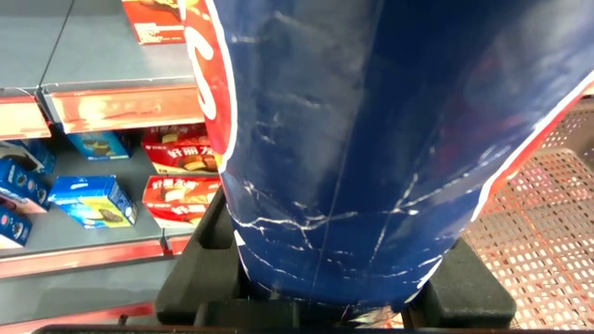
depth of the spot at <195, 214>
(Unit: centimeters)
About 57.8 cm.
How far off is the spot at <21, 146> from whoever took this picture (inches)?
About 23.0 in.
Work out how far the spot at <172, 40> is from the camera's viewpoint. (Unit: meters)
About 0.326 m.
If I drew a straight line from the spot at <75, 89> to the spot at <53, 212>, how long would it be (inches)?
About 18.1 in.
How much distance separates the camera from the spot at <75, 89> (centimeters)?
About 29.3 cm.
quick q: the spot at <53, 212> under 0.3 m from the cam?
No.
